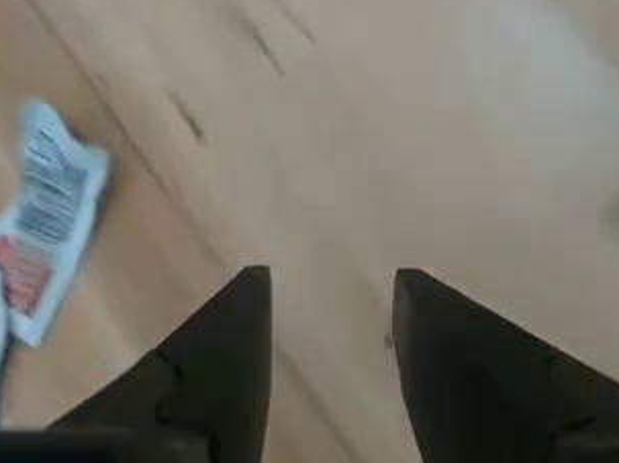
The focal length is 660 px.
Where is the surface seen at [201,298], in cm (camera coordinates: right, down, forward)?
(-2.8, 1.7, 17.0)

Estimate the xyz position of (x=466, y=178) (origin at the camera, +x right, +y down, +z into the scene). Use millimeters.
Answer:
(35, -12, 152)

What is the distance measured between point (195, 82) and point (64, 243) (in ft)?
0.187

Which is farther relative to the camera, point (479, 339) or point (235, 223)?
point (235, 223)

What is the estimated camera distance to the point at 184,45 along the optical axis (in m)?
0.169

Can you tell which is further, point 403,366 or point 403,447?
point 403,447

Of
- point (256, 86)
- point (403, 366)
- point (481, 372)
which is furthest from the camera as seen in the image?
point (256, 86)

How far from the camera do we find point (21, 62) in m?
0.183

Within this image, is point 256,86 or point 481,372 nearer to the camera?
point 481,372

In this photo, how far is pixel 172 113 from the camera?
0.561ft

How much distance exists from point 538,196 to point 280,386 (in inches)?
2.93

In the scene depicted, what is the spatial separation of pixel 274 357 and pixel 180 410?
0.340 ft

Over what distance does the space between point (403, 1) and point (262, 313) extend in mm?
96

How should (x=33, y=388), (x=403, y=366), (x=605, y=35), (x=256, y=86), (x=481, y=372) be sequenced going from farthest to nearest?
(x=33, y=388) > (x=256, y=86) > (x=605, y=35) > (x=403, y=366) > (x=481, y=372)

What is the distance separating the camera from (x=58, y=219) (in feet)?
0.586

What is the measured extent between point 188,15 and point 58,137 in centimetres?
4.9

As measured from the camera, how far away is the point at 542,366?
0.243 ft

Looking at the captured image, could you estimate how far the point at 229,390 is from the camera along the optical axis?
68 mm

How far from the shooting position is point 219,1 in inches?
6.55

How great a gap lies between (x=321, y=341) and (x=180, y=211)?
0.049m

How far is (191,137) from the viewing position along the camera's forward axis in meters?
0.170

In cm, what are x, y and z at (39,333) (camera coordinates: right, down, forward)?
(-7.5, 2.8, 18.3)

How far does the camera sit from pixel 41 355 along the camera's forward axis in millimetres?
184
